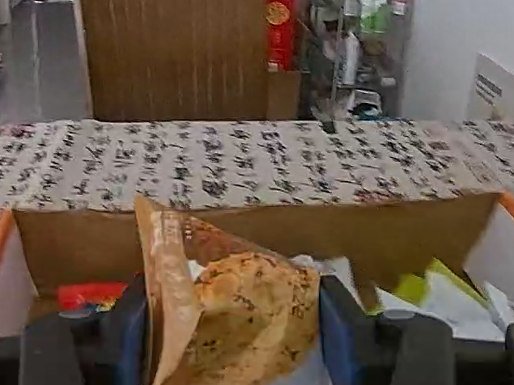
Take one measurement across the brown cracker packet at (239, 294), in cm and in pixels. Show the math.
Actual span: about 3.9 cm
Edge pixels: (148, 299), (317, 290)
Apparent span = sqrt((317 - 148)^2 + (299 - 290)^2) = 169 px
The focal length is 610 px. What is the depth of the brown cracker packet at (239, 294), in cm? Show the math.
Distance = focal length * actual span / apparent span = 610 * 3.9 / 169 = 14.1 cm
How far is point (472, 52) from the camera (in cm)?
161.2
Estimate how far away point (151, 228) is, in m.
0.15
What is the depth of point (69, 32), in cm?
370.3
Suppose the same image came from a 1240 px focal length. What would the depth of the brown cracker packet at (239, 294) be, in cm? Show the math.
Distance = focal length * actual span / apparent span = 1240 * 3.9 / 169 = 28.6 cm
